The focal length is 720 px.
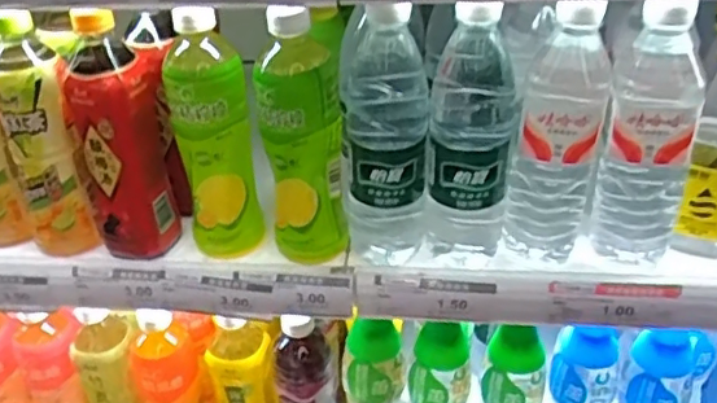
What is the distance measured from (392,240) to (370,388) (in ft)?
0.54

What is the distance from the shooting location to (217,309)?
0.63 metres

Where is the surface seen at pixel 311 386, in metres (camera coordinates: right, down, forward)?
(-0.046, 0.183, 0.713)

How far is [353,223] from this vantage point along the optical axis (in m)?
0.63

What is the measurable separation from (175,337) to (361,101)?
32.7 cm

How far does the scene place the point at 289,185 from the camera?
23.11 inches

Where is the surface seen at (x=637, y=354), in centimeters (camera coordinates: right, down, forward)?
(26.0, 14.3, 68.4)

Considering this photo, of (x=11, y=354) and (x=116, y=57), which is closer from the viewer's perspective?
(x=116, y=57)

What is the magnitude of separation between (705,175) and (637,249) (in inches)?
3.07

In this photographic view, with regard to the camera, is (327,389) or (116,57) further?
(327,389)

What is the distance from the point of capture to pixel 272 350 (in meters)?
0.74

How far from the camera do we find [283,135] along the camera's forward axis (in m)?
0.56

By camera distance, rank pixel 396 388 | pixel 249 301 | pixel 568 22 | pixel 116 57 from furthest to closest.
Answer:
pixel 396 388 → pixel 249 301 → pixel 116 57 → pixel 568 22

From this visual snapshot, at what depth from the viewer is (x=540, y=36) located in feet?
1.93

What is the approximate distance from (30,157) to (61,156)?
0.03 m

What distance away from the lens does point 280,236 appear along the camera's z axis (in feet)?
2.04

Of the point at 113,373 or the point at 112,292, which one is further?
the point at 113,373

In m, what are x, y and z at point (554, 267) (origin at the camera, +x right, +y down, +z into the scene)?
(0.161, 0.054, 0.598)

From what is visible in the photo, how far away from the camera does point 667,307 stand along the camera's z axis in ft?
1.93

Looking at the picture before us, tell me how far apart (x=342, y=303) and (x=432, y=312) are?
0.08 m

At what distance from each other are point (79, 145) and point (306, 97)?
210 millimetres

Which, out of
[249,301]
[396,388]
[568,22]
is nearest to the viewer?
[568,22]

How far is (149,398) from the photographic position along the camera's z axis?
74.8cm
